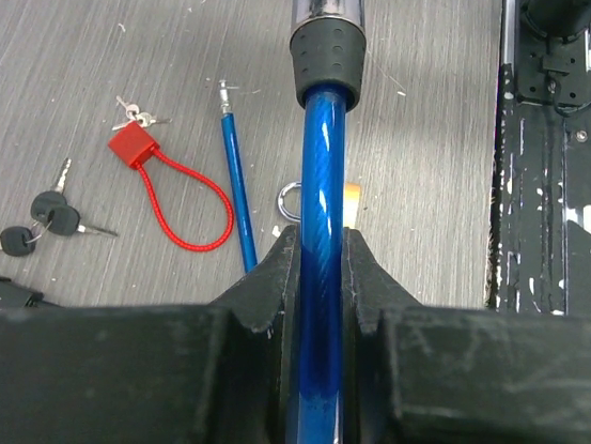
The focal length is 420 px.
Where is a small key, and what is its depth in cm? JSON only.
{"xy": [16, 241], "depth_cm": 35.9}
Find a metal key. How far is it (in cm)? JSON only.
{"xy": [49, 198], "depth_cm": 37.3}
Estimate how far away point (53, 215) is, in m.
0.364
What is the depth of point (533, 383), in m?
0.031
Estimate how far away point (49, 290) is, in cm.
35.8
